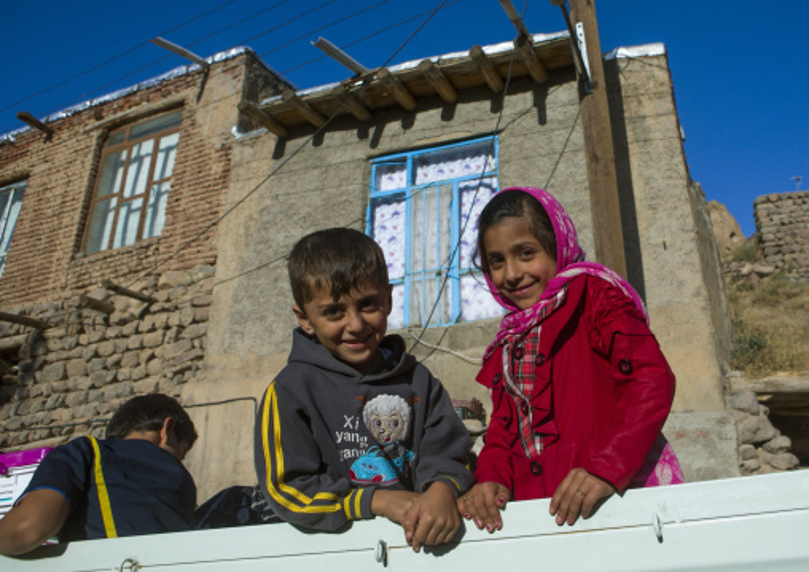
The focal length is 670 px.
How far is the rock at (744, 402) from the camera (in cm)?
548.0
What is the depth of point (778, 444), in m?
5.355
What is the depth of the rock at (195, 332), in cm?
779.7
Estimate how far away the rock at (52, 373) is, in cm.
857.8
